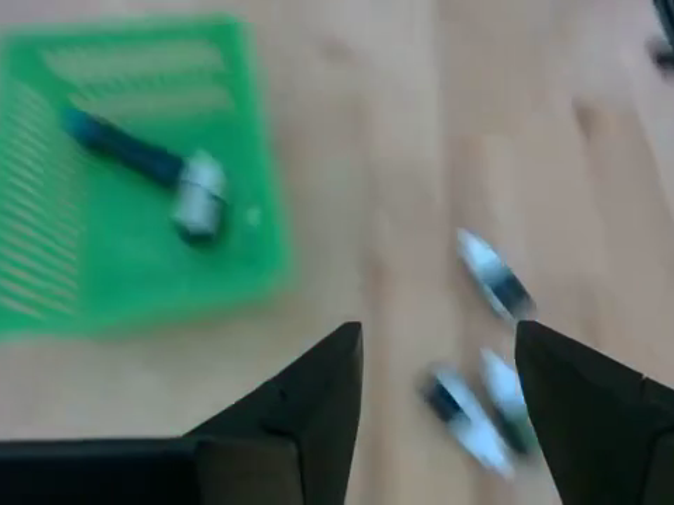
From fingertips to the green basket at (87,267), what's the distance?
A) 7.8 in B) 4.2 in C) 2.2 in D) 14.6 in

A)

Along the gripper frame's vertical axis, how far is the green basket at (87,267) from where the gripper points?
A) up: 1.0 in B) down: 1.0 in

B)

